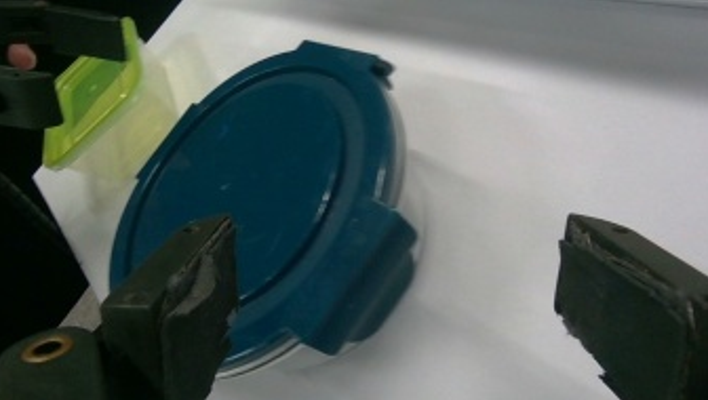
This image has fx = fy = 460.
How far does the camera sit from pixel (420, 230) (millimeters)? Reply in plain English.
The range from the camera to pixel (420, 230) is 218 millimeters.

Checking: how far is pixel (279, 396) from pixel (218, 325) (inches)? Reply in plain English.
From pixel (279, 396) to pixel (218, 325) it is 5.8 inches.

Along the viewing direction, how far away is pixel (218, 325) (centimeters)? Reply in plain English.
Looking through the camera, pixel (218, 325) is about 8.4 centimeters away.

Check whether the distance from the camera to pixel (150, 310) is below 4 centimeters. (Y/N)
N

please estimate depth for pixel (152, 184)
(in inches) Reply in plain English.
The range from the camera to pixel (152, 184) is 8.8 inches.

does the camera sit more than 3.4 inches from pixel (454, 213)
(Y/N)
Y

